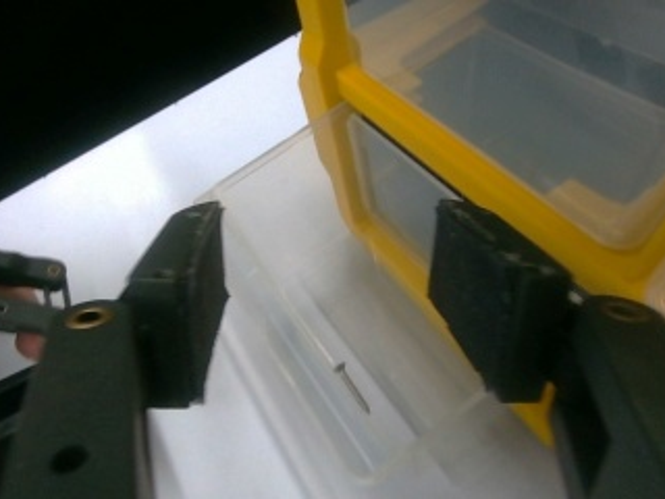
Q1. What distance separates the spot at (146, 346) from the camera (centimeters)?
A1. approximately 7.5 centimeters

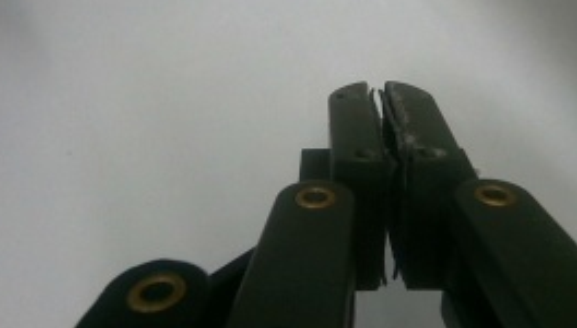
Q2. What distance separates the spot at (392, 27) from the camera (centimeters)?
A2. approximately 13.5 centimeters

